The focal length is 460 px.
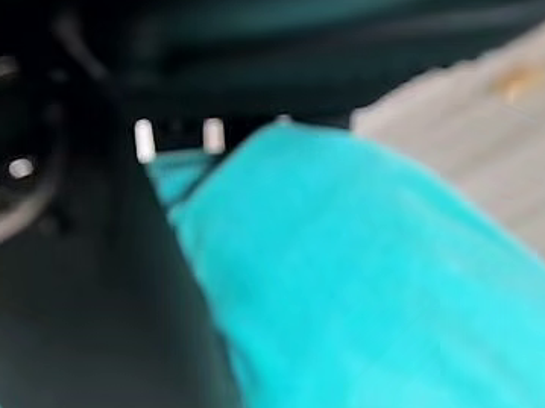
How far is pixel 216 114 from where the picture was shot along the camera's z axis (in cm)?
6.4

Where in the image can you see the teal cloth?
[398,360]

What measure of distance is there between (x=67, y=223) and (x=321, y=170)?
0.239ft

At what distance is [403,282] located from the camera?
0.11m

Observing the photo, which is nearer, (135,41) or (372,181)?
(135,41)

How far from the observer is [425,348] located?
10.5cm

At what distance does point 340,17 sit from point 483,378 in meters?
0.09

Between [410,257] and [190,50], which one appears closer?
[190,50]

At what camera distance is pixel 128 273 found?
58mm

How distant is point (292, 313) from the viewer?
0.10 m

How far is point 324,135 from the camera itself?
0.384ft

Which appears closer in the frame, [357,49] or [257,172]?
[357,49]

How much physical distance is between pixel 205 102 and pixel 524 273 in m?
0.10

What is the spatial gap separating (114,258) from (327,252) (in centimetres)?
6.3

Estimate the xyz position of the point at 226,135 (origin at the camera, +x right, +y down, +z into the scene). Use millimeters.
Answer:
(-12, -17, 115)

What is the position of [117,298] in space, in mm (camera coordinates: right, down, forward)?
(-20, 12, 58)

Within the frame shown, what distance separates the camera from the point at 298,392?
0.10 meters

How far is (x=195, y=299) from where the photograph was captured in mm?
71
